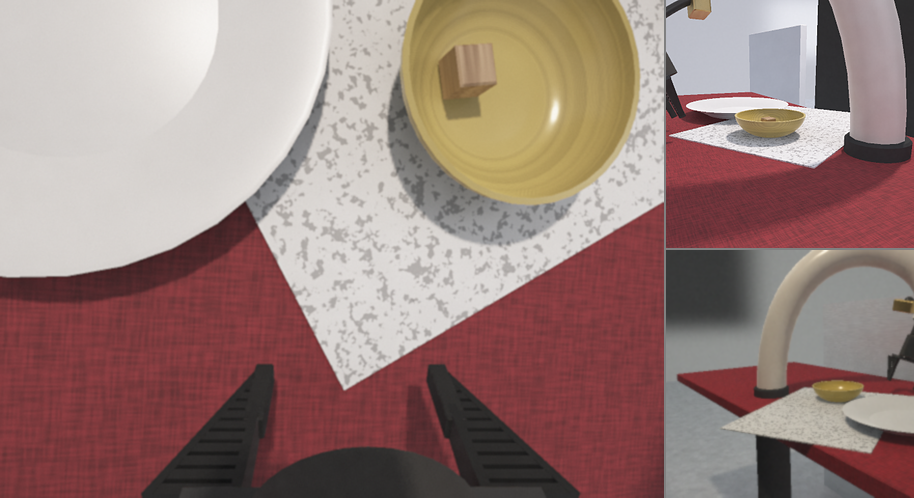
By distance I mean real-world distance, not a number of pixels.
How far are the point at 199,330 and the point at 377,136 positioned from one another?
12.6cm

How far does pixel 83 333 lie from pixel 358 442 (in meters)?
0.138

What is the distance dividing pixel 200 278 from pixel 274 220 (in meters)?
0.043

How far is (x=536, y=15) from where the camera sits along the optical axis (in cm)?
20.1

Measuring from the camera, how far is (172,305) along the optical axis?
0.603 ft

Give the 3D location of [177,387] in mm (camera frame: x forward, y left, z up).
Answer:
(185, 71, -63)

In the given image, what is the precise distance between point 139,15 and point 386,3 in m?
0.114

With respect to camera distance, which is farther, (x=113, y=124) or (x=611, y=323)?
(x=611, y=323)

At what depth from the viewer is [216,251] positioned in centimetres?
18.7

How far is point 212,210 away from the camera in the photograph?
0.540 ft

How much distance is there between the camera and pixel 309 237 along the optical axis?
7.61 inches

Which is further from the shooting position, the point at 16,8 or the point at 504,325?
the point at 504,325

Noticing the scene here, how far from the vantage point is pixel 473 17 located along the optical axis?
0.199 m

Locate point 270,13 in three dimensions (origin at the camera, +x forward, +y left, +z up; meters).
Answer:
(0.176, 0.027, 0.103)

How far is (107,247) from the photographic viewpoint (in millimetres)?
159

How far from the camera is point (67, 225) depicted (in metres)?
0.160

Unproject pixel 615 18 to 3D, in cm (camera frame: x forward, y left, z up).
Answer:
(18.7, -13.1, 10.7)

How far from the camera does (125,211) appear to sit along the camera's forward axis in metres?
0.164

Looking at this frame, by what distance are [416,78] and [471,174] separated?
52 mm

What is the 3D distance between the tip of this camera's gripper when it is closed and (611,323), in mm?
162

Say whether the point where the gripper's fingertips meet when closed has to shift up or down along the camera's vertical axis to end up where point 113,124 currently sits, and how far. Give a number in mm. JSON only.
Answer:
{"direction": "up", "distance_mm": 105}

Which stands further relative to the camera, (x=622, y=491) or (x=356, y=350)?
(x=622, y=491)

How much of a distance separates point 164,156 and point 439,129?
0.128 meters

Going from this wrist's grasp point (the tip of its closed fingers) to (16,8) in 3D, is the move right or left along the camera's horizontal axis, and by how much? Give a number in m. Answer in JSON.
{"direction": "left", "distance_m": 0.137}

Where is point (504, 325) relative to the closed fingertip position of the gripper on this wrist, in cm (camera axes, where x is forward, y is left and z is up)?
(4.6, -8.4, 1.1)
